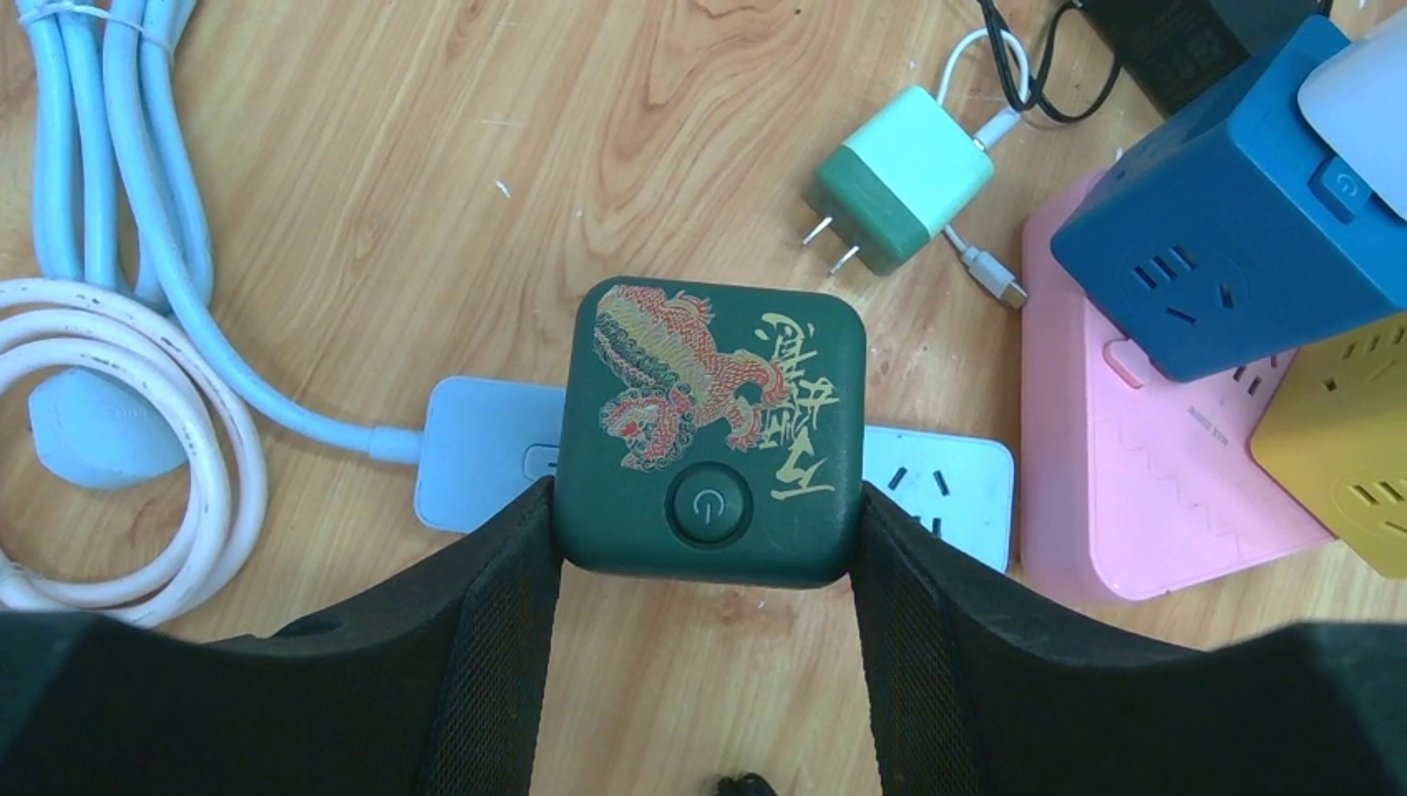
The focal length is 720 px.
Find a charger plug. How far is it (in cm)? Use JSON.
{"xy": [906, 173], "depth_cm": 22.1}
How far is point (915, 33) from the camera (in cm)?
25.6
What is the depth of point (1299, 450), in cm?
19.8
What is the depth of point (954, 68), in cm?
25.1
